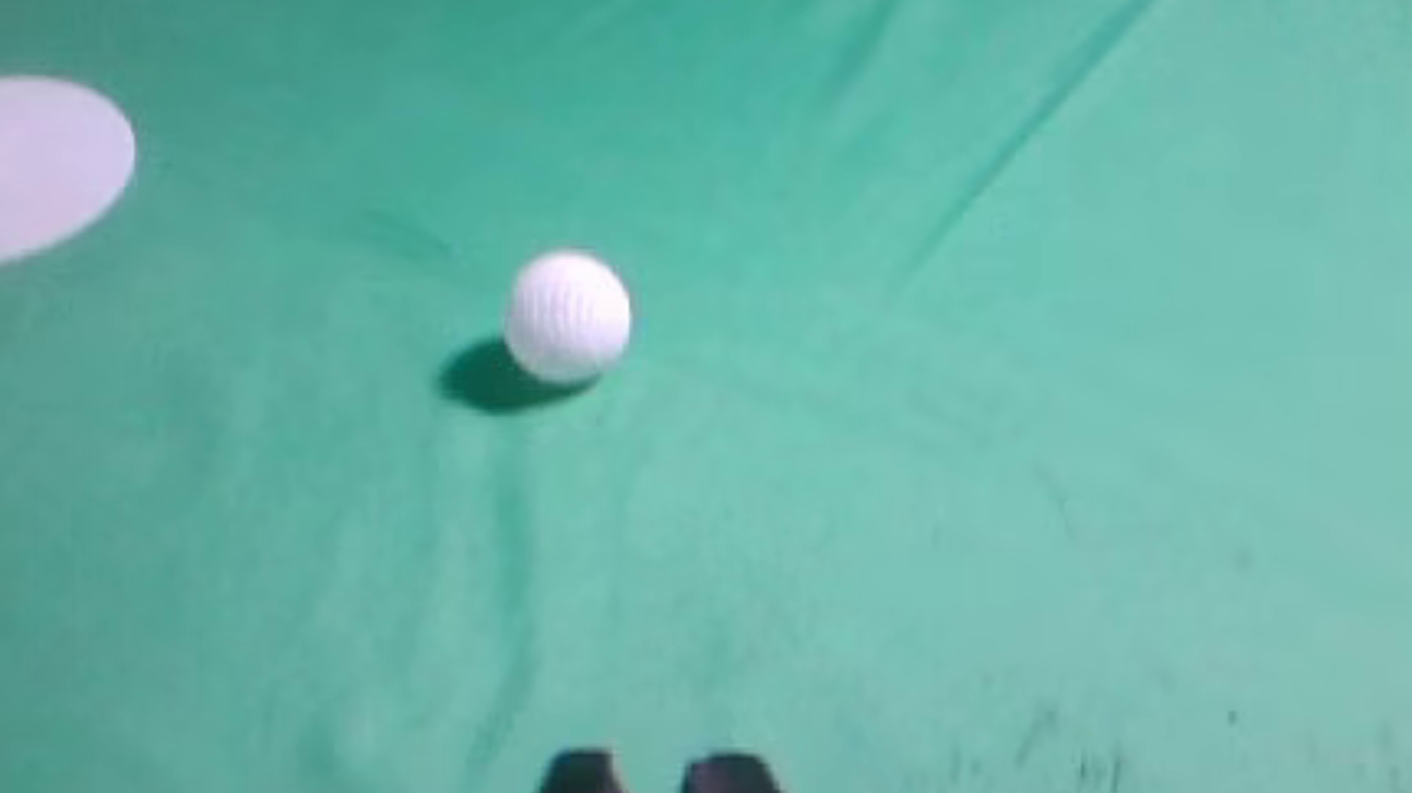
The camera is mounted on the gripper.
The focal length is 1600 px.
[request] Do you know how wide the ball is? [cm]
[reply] Approx. 3.8 centimeters.
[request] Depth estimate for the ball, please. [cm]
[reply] Approx. 48.9 centimeters.
